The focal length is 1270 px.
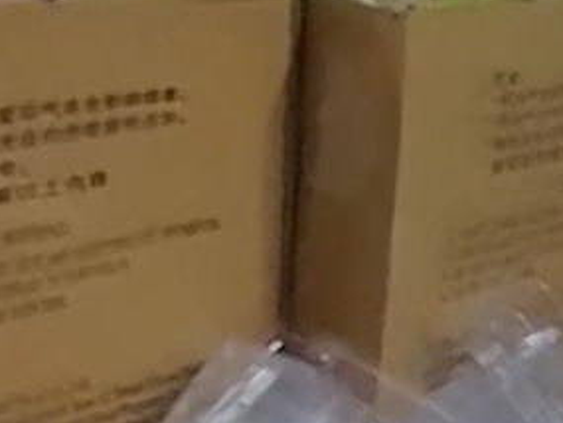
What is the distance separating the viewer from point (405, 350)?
633mm

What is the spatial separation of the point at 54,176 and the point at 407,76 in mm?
165

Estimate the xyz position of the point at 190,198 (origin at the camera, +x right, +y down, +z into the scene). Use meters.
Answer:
(-0.043, -0.006, 0.613)

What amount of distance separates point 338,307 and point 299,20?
0.144m

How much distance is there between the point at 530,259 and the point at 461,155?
98 mm

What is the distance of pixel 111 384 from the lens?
2.026ft

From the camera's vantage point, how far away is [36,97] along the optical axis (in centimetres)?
54.6

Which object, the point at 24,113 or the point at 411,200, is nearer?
the point at 24,113

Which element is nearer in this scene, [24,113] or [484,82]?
[24,113]

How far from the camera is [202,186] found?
0.615 metres

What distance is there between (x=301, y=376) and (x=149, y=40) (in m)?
0.177

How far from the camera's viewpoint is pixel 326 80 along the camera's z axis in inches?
24.98

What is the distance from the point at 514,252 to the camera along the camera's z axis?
26.75 inches

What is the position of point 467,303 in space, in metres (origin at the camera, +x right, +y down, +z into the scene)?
(0.098, 0.049, 0.663)

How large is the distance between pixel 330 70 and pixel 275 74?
0.029 meters

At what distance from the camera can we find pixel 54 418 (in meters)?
0.602

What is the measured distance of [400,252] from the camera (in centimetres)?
61.6

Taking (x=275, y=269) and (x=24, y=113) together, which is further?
(x=275, y=269)

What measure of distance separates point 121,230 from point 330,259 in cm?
10.9

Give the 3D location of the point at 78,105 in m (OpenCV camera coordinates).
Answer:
(-0.088, -0.046, 0.558)

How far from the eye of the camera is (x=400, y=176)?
60.0 cm
